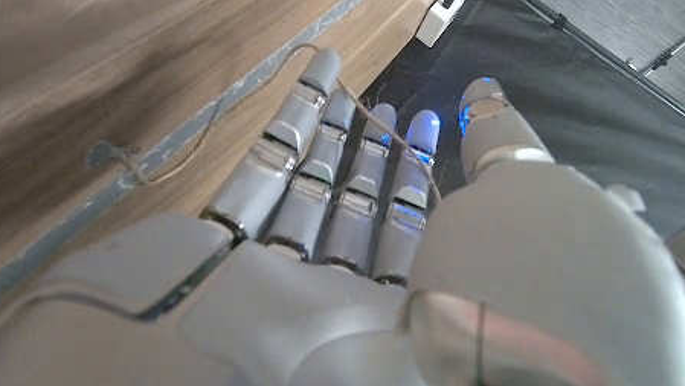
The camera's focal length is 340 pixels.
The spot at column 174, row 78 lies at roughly 6.9 inches from the camera.
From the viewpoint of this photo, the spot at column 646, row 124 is 31.7 inches away.
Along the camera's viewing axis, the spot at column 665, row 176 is 29.4 inches out.
